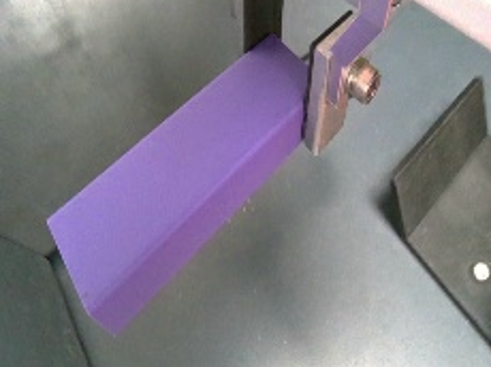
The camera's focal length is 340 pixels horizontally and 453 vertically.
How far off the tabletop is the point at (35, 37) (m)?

0.076 m

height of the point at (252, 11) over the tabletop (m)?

0.124 m

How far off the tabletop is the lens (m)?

0.225 m

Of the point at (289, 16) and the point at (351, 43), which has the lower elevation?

The point at (289, 16)

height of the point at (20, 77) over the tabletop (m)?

0.067 m

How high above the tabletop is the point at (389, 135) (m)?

0.000 m

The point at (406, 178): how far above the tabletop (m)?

0.032 m

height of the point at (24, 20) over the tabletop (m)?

0.082 m

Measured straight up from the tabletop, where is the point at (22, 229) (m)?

0.023 m

